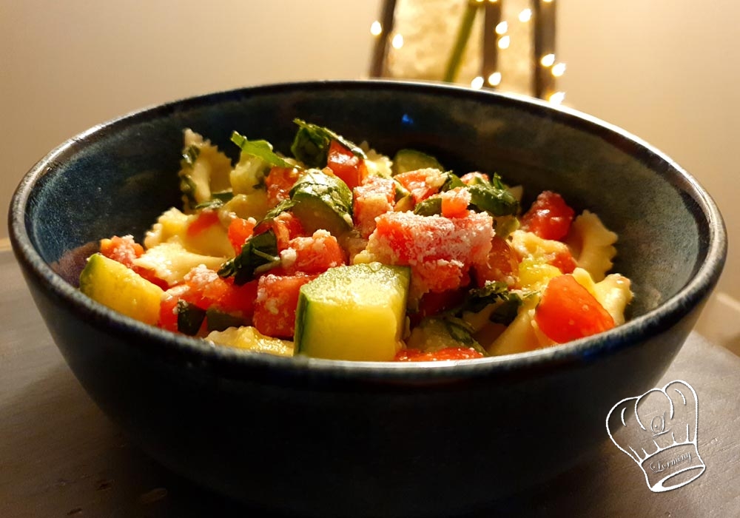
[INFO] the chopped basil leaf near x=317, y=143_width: 12 millimetres
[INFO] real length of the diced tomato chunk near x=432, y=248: 28 millimetres
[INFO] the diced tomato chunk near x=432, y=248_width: 17 millimetres
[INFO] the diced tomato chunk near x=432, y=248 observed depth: 239 millimetres
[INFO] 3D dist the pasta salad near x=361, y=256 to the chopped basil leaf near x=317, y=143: 61 millimetres
